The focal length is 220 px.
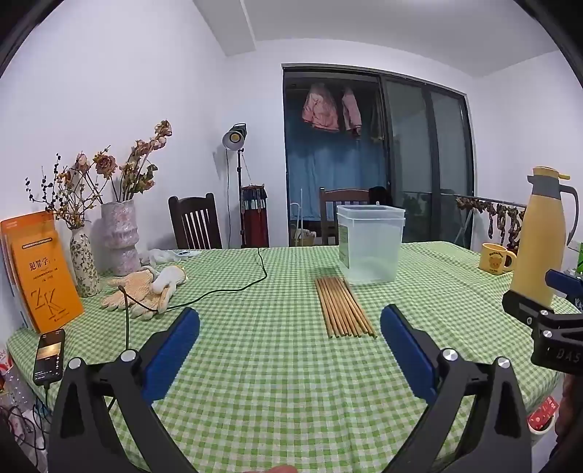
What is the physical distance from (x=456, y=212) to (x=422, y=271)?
7.786ft

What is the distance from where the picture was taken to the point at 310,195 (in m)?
3.369

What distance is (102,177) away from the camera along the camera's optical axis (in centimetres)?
55.7

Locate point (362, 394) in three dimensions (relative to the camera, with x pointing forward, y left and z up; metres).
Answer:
(0.208, -0.085, -0.172)

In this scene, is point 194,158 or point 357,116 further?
point 357,116

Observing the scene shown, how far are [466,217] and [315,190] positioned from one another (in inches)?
88.31

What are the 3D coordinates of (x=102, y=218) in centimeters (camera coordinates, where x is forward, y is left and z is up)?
(53.6, 60.7, 8.9)

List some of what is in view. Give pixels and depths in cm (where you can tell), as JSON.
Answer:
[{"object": "clear plastic square container", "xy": [370, 243]}, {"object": "thin dark cable", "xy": [234, 290]}, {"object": "black phone", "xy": [49, 356]}, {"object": "counter", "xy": [277, 382], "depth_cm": 23.9}]

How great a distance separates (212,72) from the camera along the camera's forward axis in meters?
1.472

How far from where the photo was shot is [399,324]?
0.091 metres

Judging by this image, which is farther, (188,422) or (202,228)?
(202,228)

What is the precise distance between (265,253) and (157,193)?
2.190 feet

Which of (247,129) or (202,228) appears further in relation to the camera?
(247,129)

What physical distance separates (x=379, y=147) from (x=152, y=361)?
11.992 feet

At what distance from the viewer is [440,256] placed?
25.12 inches

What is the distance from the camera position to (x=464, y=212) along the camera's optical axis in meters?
2.116

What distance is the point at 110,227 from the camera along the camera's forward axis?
53.6 cm

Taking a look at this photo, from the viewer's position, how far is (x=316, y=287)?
505 millimetres
